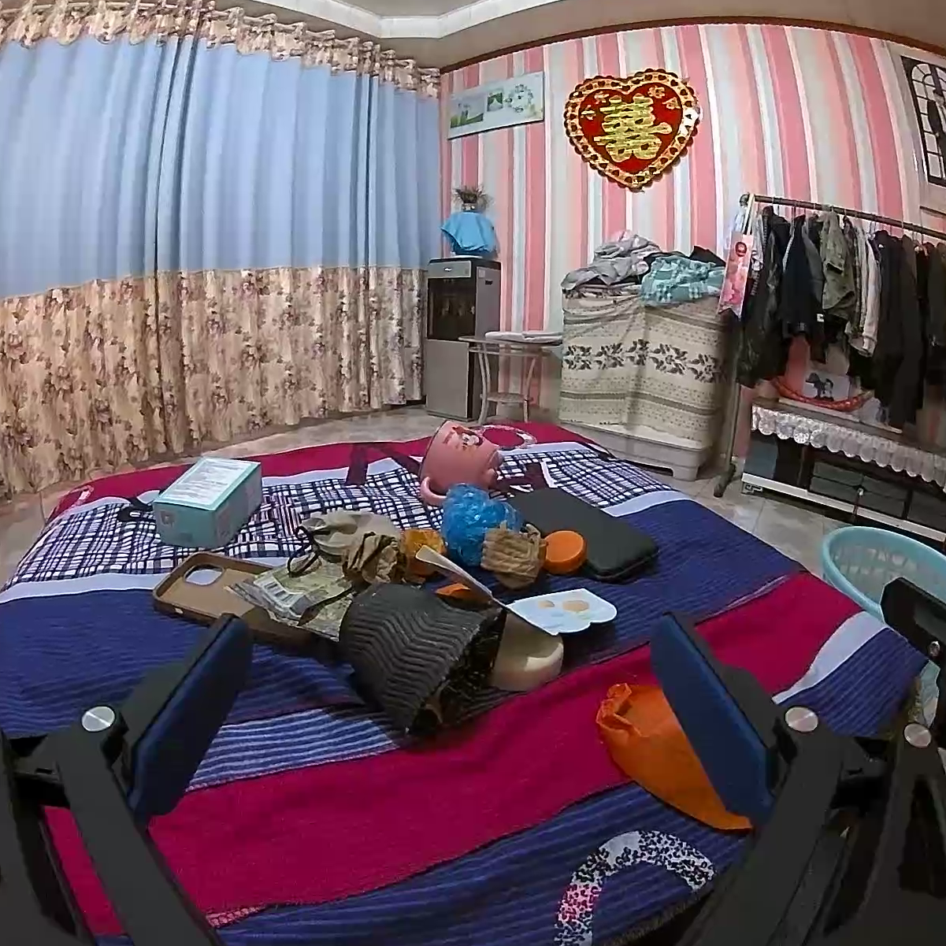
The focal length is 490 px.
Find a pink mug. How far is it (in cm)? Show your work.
Pixel: (458, 454)
Edge pixels: (424, 456), (493, 483)
Apparent size = sqrt((493 - 424)^2 + (483 - 456)^2) = 74 px
True size ≈ 7.8 cm
Distance from the camera = focal length * true size / apparent size = 490 * 7.8 / 74 = 51.6 cm
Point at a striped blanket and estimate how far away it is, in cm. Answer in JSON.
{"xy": [354, 860], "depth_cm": 16.0}
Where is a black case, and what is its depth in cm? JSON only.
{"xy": [621, 550], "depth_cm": 39.6}
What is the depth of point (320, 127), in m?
2.231
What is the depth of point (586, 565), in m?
0.385
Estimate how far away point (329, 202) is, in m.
2.456
